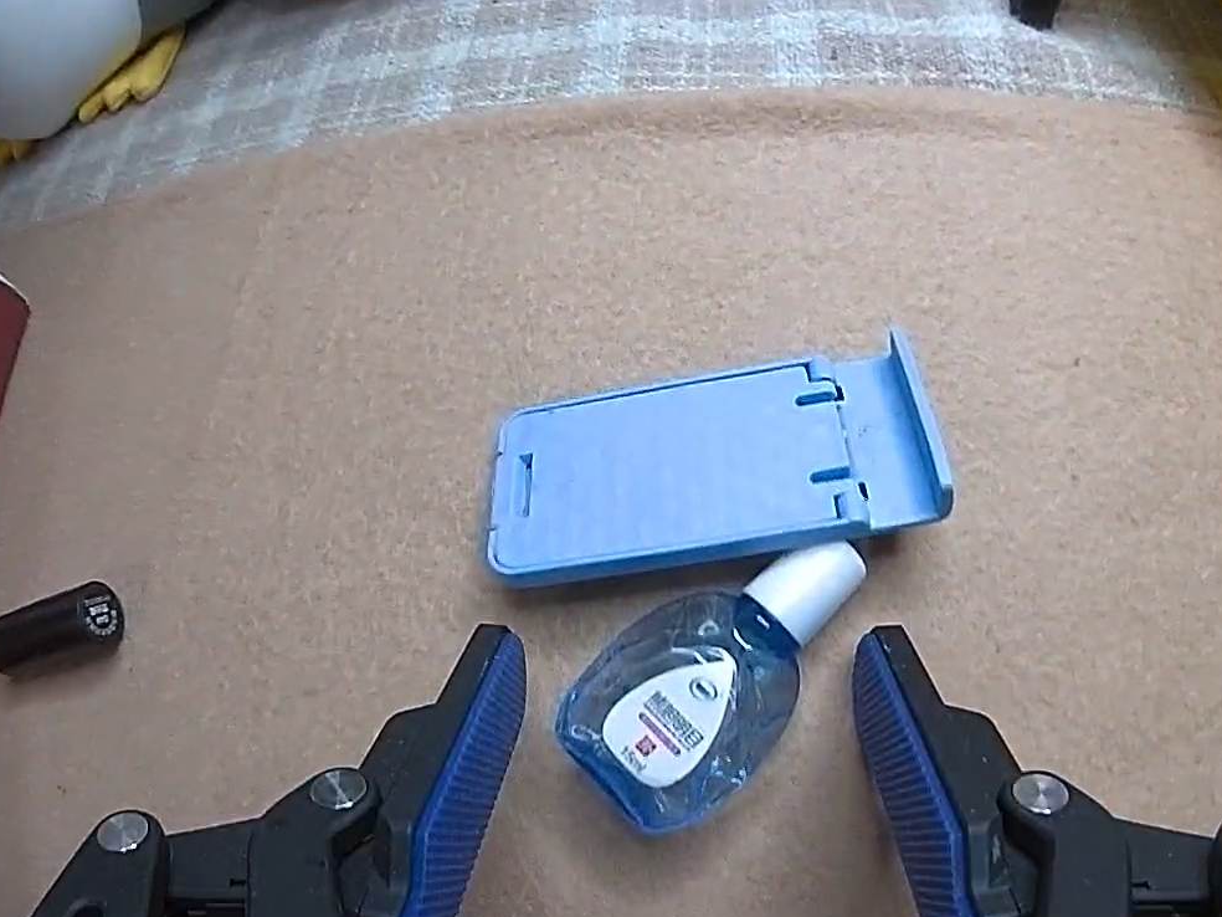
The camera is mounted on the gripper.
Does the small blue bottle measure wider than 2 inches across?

No.

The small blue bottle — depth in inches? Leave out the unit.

4

